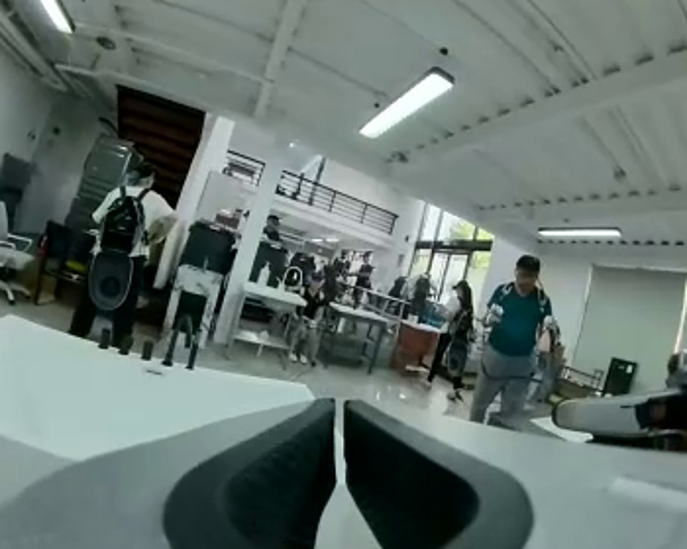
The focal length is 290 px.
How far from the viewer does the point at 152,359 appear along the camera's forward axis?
119.4 cm

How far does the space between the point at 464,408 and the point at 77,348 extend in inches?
147.57

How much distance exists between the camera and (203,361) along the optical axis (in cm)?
264.3

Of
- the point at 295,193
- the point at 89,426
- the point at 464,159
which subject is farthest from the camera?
the point at 295,193

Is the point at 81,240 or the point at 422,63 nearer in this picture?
the point at 422,63

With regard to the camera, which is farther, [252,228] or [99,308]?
[252,228]

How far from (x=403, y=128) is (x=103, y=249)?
3.338 metres

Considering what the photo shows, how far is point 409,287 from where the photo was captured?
14.841 ft

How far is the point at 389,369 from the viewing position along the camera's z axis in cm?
429.0

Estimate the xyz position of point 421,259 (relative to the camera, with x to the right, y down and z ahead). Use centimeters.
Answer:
(123.0, -22.8, 460.5)

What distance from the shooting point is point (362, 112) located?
10.051ft

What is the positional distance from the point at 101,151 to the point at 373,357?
4558mm

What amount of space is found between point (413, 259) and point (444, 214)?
956 mm

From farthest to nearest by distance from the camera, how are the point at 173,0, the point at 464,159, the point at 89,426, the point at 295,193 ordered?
1. the point at 295,193
2. the point at 464,159
3. the point at 173,0
4. the point at 89,426

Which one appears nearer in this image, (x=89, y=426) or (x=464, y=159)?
(x=89, y=426)

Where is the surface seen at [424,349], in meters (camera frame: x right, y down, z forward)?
(1.238, 1.161, 4.386)

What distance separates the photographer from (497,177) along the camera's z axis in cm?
372.0

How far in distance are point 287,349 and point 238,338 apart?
645 mm

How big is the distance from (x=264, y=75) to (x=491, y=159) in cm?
280.6

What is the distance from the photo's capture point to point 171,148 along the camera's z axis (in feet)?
12.694

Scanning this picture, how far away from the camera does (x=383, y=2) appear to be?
153.3 centimetres

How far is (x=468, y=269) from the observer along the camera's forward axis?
4.694m

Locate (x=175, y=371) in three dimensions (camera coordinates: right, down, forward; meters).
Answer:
(-0.741, 0.440, 1.187)
